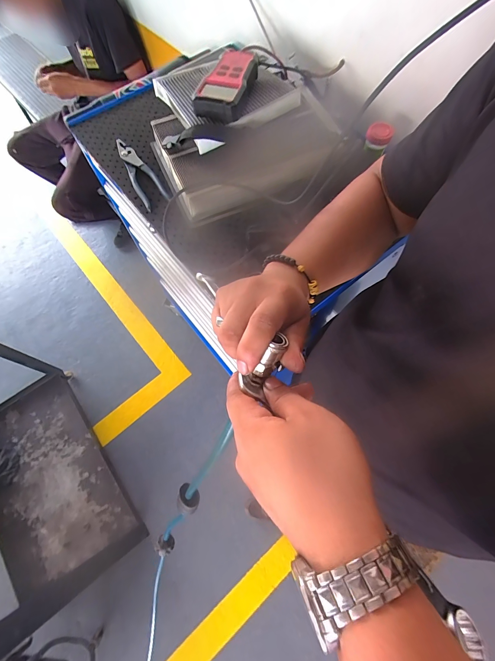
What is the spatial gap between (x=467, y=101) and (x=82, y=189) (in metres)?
1.329

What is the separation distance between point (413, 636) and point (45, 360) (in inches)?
65.92

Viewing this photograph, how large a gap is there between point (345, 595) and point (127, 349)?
1.467 metres

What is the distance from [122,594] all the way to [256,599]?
0.497m

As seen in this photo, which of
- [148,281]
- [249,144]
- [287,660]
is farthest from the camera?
[148,281]

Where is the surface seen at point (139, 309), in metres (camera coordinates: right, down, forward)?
(-0.549, -0.105, 1.519)

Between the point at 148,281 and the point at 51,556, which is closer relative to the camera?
the point at 51,556

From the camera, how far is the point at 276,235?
0.504 meters

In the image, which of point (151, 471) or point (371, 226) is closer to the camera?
point (371, 226)

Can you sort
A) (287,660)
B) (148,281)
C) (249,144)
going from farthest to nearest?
(148,281) > (287,660) > (249,144)

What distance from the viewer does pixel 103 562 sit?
2.492 feet

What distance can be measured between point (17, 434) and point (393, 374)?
1.525m

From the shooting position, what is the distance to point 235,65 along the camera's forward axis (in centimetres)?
51.3

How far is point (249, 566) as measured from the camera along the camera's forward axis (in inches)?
44.36

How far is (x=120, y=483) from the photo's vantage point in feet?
3.985

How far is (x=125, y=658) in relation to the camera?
40.48 inches

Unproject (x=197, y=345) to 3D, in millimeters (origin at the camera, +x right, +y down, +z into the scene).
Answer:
(-242, 75, 1453)

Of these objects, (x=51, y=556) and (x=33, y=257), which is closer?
(x=51, y=556)

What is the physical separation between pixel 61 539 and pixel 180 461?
1.597ft

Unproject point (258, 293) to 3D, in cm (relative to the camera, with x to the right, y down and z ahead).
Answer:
(0.9, -3.1, 24.9)

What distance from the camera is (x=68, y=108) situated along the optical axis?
4.359ft

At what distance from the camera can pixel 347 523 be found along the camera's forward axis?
0.150m

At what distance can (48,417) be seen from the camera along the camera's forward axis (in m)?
1.267
